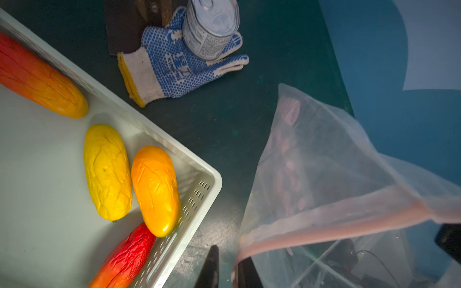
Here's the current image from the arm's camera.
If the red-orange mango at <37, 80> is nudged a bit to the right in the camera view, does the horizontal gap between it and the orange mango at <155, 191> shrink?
yes
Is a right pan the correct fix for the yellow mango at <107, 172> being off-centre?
no
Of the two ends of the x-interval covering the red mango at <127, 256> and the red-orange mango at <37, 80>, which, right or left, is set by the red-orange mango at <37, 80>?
left
